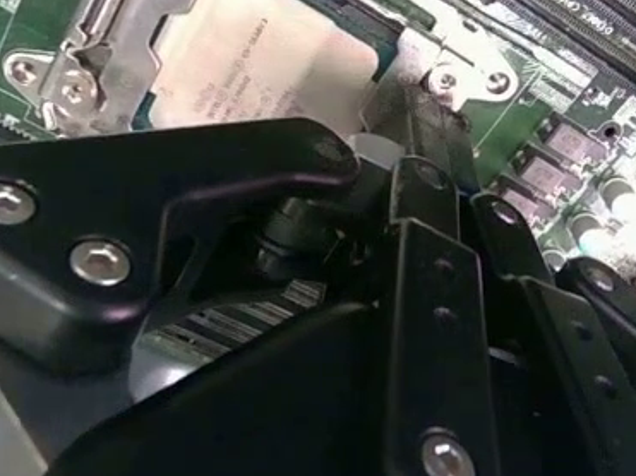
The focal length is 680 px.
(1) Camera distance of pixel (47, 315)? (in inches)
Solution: Looks like 2.7 inches.
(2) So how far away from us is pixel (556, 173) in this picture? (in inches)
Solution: 6.4 inches from the camera.
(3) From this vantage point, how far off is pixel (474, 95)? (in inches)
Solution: I'd say 6.1 inches.
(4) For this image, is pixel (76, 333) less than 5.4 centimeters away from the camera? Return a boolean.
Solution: false
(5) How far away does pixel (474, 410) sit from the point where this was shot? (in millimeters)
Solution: Its depth is about 72 millimeters.
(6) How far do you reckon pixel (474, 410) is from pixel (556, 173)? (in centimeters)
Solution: Around 10.4 centimeters, point to point.
